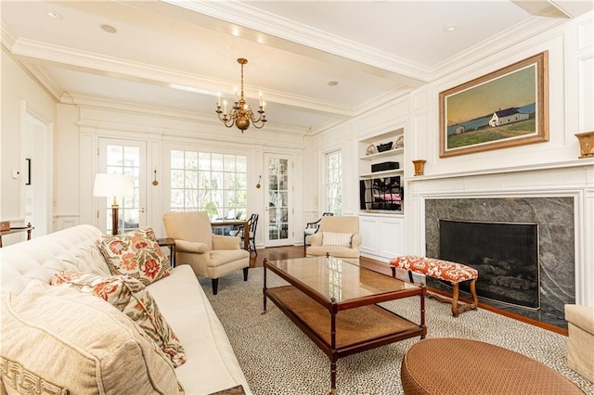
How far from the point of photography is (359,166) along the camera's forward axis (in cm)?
537

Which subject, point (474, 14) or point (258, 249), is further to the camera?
point (258, 249)

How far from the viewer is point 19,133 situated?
3.37 metres

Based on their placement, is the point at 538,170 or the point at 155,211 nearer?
the point at 538,170

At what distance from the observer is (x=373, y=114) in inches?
194

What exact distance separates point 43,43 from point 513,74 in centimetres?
519

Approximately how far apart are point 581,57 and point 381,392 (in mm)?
3265

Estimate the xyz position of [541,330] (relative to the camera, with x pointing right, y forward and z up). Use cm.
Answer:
(204, 229, -111)

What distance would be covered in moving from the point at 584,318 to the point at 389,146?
360 centimetres

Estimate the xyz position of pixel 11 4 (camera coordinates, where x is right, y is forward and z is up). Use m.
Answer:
(-2.58, 2.49, 1.75)

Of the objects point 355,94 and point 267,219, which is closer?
point 355,94

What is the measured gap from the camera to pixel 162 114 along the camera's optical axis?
17.6 ft

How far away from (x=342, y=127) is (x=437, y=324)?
428 centimetres

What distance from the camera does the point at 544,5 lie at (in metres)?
2.32

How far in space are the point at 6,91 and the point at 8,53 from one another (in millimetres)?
420

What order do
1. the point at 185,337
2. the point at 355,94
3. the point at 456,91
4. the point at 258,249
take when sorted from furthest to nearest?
the point at 258,249
the point at 355,94
the point at 456,91
the point at 185,337

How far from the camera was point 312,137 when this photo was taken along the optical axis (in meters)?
6.90

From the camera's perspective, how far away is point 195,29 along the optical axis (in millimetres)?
2768

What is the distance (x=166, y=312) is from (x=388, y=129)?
13.8 feet

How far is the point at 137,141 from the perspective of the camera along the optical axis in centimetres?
521

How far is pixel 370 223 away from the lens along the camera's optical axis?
5086 mm

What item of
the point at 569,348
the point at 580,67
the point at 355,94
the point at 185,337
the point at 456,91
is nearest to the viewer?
the point at 185,337

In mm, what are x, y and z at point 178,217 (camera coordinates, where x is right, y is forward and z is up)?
(-1554, 3611, -262)
